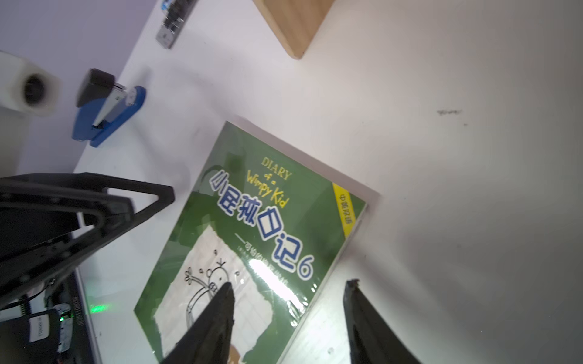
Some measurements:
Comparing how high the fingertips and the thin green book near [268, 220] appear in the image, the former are lower.
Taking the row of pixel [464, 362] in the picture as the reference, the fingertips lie above it.
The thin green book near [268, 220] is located 2.8 inches from the end effector's fingertips.
